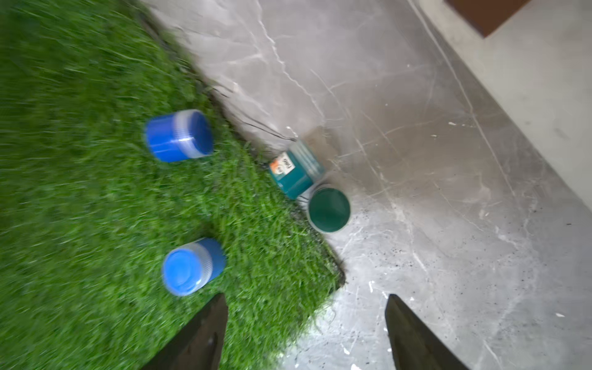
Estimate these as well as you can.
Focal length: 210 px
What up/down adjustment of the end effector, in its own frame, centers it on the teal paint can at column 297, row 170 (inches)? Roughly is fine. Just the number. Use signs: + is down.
-1

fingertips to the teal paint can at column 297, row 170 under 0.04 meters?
no

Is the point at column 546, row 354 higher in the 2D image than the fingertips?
no

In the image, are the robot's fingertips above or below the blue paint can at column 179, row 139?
below

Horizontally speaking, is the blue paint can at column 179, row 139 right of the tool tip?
no

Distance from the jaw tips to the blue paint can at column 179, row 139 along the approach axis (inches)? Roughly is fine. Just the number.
4

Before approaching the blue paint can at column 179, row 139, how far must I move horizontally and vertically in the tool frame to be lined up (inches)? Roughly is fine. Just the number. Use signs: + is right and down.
-4, -2

